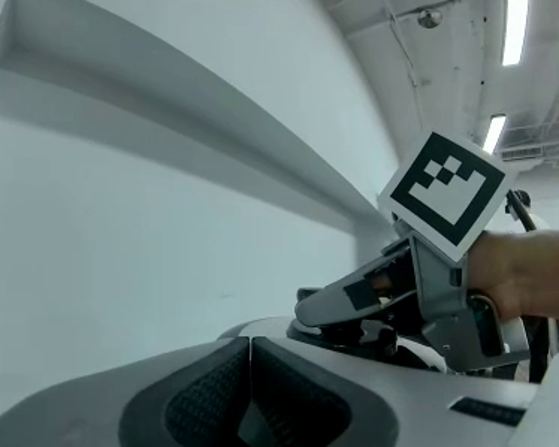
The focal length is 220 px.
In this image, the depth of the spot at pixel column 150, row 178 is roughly 0.407 m.
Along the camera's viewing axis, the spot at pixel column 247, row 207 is 0.638 m out.
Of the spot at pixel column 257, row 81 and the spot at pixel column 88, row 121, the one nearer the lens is the spot at pixel column 88, row 121.
